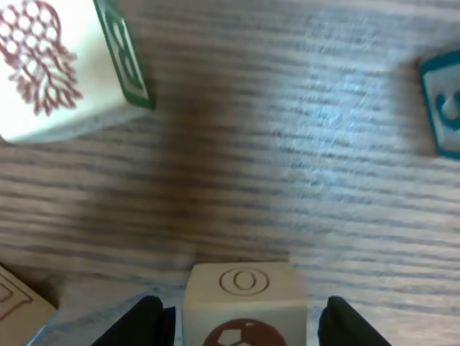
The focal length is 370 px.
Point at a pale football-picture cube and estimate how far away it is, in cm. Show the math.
Location: (245, 301)
Edge pixels: (183, 327), (306, 327)
Apparent span = 306 - 183 = 123 px
Real span ~ 2.9 cm
Distance from the camera = focal length * real span / apparent span = 370 * 2.9 / 123 = 8.7 cm
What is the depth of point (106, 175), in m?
0.11
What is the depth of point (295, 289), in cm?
9.5
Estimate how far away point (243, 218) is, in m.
0.12
